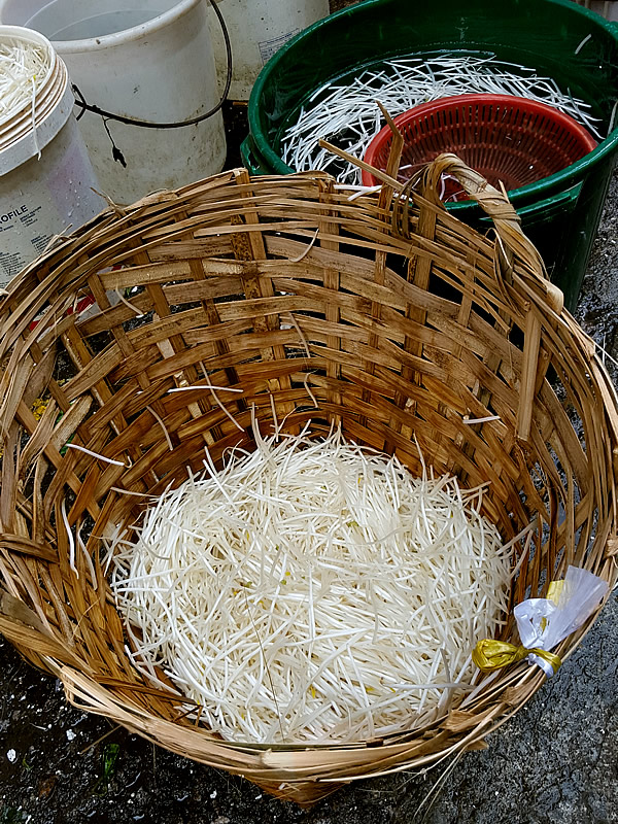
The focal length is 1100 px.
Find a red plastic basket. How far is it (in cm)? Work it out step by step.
Pixel: (484, 140)
Opposite edges: (369, 144), (593, 138)
Apparent size = sqrt((593 - 369)**2 + (144 - 138)**2) = 224 px
Physical size ~ 26.2 cm
Depth = focal length * physical size / apparent size = 1100 * 26.2 / 224 = 128.7 cm
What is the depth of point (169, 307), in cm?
117.3
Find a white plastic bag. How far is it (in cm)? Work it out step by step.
Pixel: (558, 615)
Opposite edges: (525, 647), (596, 576)
Apparent size = sqrt((596 - 525)**2 + (647 - 576)**2) = 100 px
Physical size ~ 7.3 cm
Depth = focal length * physical size / apparent size = 1100 * 7.3 / 100 = 80.3 cm
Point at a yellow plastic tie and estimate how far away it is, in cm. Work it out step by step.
Pixel: (507, 655)
Opposite edges: (472, 653), (559, 657)
Apparent size = sqrt((559 - 472)**2 + (657 - 653)**2) = 87 px
Physical size ~ 6.6 cm
Depth = focal length * physical size / apparent size = 1100 * 6.6 / 87 = 83.4 cm
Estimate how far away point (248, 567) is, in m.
1.125
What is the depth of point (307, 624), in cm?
107.0
